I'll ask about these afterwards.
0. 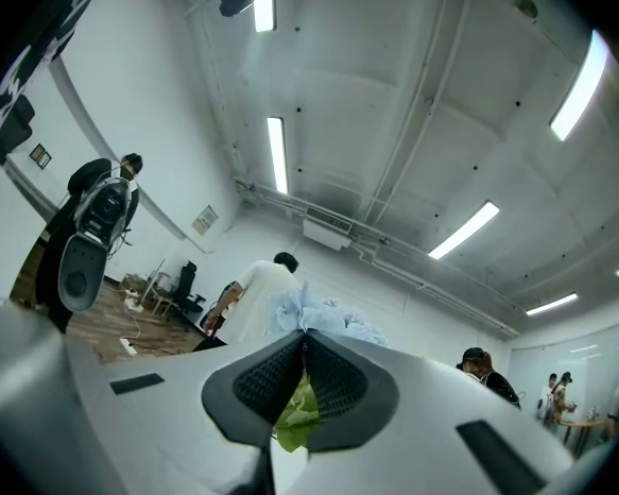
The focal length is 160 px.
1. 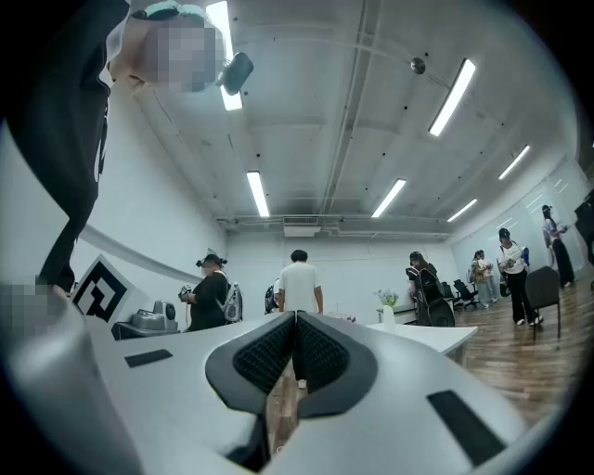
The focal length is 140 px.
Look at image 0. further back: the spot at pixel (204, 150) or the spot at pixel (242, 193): the spot at pixel (242, 193)
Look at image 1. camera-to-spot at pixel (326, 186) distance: 2.99 m
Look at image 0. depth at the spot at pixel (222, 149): 2.50 m
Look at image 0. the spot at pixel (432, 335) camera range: 2.58 m
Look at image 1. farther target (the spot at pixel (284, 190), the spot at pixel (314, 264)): the spot at pixel (314, 264)
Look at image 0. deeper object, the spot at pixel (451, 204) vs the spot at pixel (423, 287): the spot at pixel (423, 287)
